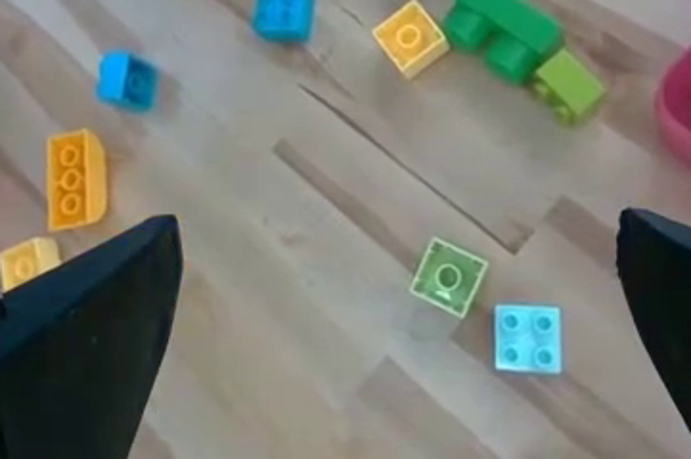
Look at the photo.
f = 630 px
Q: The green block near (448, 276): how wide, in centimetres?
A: 3.3 centimetres.
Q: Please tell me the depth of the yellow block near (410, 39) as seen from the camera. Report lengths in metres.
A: 0.368 metres.
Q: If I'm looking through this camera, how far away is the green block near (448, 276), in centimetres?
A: 33.0 centimetres.
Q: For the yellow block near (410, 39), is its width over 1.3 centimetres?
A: Yes.
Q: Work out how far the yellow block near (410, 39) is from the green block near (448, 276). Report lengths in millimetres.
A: 138 millimetres.
